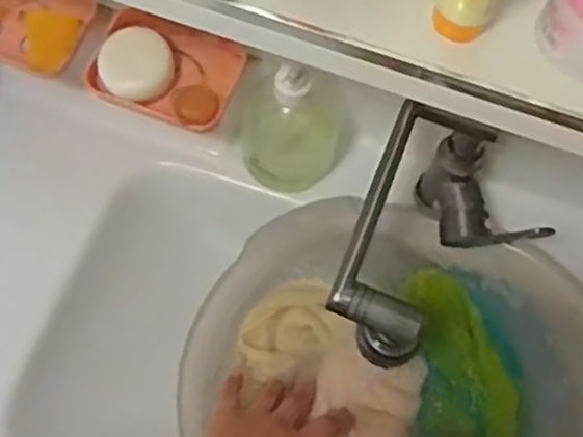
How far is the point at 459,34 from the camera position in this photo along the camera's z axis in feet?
1.524

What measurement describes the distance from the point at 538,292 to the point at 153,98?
0.371 metres

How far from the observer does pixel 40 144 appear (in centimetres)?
73.1

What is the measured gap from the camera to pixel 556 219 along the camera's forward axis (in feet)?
2.354

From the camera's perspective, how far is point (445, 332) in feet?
2.204

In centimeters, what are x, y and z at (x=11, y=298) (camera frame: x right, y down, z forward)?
(-25.2, 7.1, 70.2)

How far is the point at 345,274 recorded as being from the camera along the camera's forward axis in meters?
0.553

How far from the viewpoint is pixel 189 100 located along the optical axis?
0.642m

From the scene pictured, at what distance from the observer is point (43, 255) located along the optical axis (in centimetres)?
70.9

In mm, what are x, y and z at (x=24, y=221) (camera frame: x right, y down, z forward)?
(-249, 2, 721)

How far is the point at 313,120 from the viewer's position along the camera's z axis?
707mm

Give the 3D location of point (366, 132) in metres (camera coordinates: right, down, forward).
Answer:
(0.068, -0.080, 0.712)

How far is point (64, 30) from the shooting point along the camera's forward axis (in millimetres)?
669
